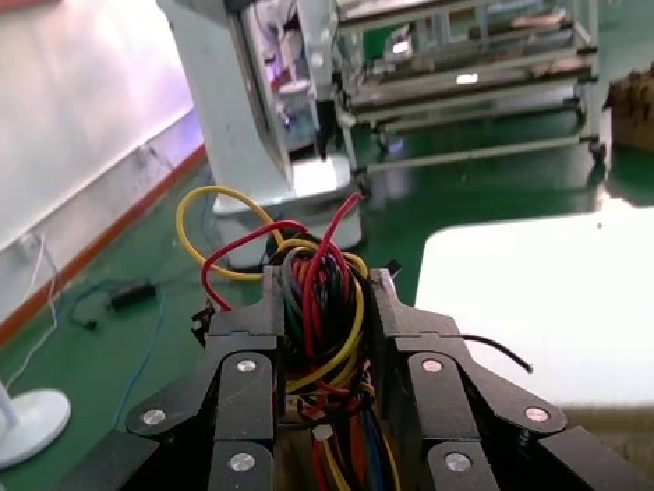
Prompt: Can you tell me whether the spot at pixel <402, 138> or the spot at pixel <234, 134> is closer to the camera? Format: JSON
Response: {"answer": "spot at pixel <234, 134>"}

Prompt: Tell me which of the spot at pixel <628, 190> and the spot at pixel <547, 260> sits nearer to the lens. Format: JSON
Response: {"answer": "spot at pixel <547, 260>"}

Prompt: How far does the spot at pixel <55, 189> lie from the point of view of this shot? In m, please. No need to be exact. Format: JSON
Response: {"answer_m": 3.0}

Prompt: Based on this photo, what's the distance between the spot at pixel <234, 134> and the spot at pixel <628, 190>? In m, please. No need to be exact. Format: JSON
Response: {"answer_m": 1.6}

Prompt: Along the viewing direction, how far away is the spot at pixel <6, 91>? In m, please. No need to be exact. Format: JSON
Response: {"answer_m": 2.7}

Prompt: What depth would a depth sensor at the camera report for the spot at pixel <251, 138>? In m, please. No need to be exact. Format: JSON
Response: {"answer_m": 2.4}

Prompt: If you stretched a string from the spot at pixel <251, 138> straight to the spot at pixel <6, 91>, how long would it be? In m, please. No need to be exact. Format: JSON
Response: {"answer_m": 1.2}

